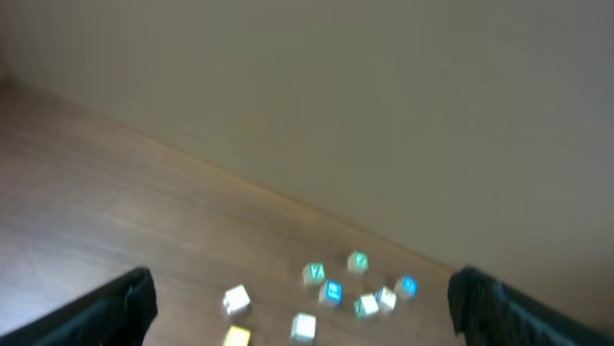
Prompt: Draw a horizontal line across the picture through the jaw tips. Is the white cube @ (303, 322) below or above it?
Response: below

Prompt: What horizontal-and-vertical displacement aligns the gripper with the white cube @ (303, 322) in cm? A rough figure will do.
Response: 1 left; 36 down

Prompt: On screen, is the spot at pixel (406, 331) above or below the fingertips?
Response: below

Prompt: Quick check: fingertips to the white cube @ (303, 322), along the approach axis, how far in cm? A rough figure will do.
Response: 27

